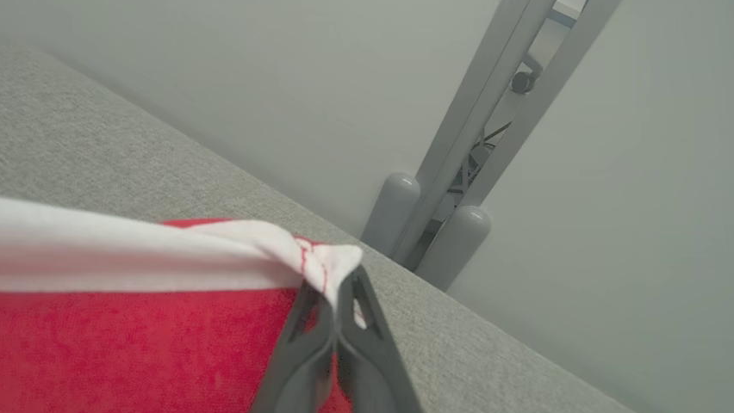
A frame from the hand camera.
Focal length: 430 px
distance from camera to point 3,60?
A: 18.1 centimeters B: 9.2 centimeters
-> A: 18.1 centimeters
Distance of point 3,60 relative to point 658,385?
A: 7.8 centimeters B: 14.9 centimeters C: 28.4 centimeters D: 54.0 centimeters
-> D: 54.0 centimeters
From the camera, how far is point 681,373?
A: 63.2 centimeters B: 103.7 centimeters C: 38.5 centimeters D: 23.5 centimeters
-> C: 38.5 centimeters
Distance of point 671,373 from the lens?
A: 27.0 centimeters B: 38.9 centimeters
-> B: 38.9 centimeters
